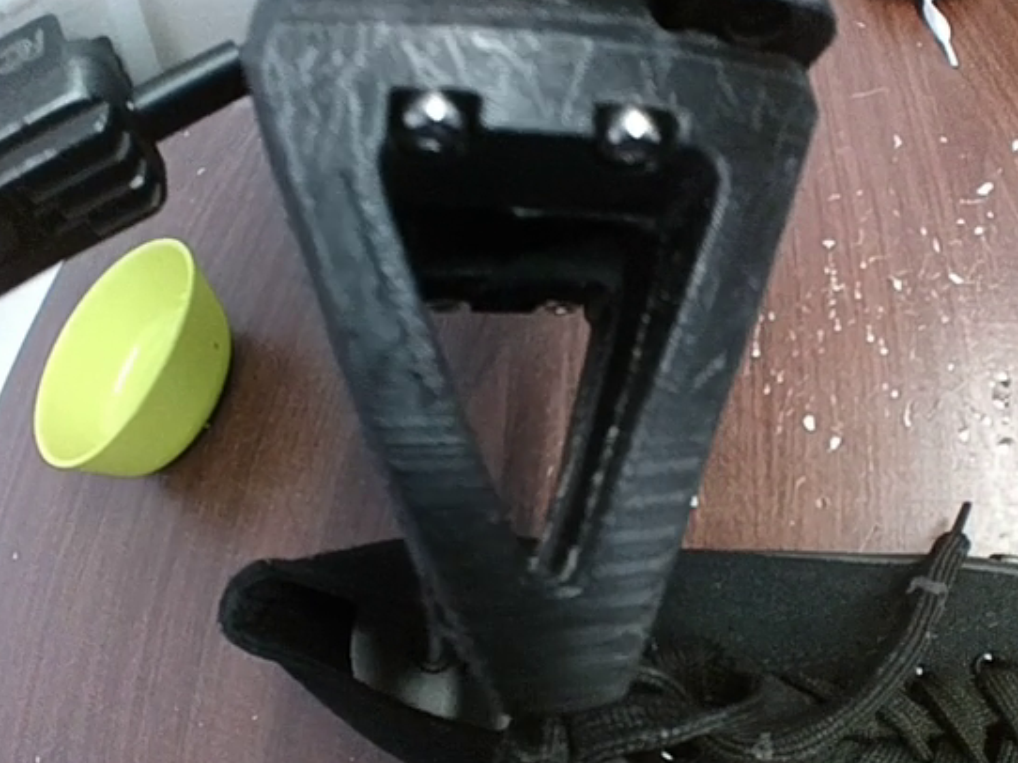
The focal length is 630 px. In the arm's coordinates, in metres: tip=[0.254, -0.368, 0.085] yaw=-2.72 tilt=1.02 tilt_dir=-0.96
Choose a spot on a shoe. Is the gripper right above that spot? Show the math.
Shoe: at (831, 654)
Where the gripper would land: (577, 690)
Gap right in the picture ≈ 0.044 m
Gap up in the picture ≈ 0.005 m
Picture right, in the arm's axes = (cos(yaw), sin(yaw)) = (cos(-2.72), sin(-2.72)) = (-0.912, -0.409)
Picture up, in the arm's axes = (-sin(yaw), cos(yaw)) = (0.409, -0.912)
Move = gap right × picture right + gap up × picture up = 0.044 × (-0.912, -0.409) + 0.005 × (0.409, -0.912) = (-0.038, -0.023) m
Goal = tip + move = (0.254, -0.368) + (-0.038, -0.023) = (0.216, -0.391) m
Distance to move = √((-0.038)² + (-0.023)²) = 0.044 m
Lined up (within 0.02 m)? 0.044 ≥ 0.02, so no
